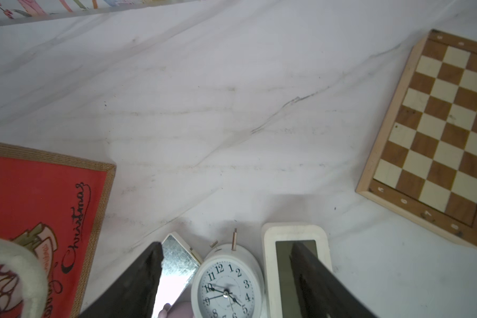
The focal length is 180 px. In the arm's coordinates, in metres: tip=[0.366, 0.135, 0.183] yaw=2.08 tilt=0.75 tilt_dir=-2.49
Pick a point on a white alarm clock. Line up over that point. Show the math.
White alarm clock: pixel (229, 287)
Spot straight below the gripper: (242, 224)
Offset right in the image ≈ -0.016 m
Offset up in the image ≈ -0.063 m
Image right, in the arm's axes = (cos(yaw), sin(yaw)) = (cos(2.08), sin(2.08)) = (-0.487, 0.873)
Image up, in the arm's axes = (-sin(yaw), cos(yaw)) = (-0.873, -0.487)
Move = offset right × image right + offset up × image up = -0.016 × (-0.487, 0.873) + (-0.063) × (-0.873, -0.487) = (0.063, 0.017) m
New position = tip + move = (0.366, 0.135) + (0.063, 0.017) = (0.429, 0.152) m
Length of the move = √(0.063² + 0.017²) = 0.065 m
Lined up to begin with (within 0.02 m)? 0.065 ≥ 0.02, so no
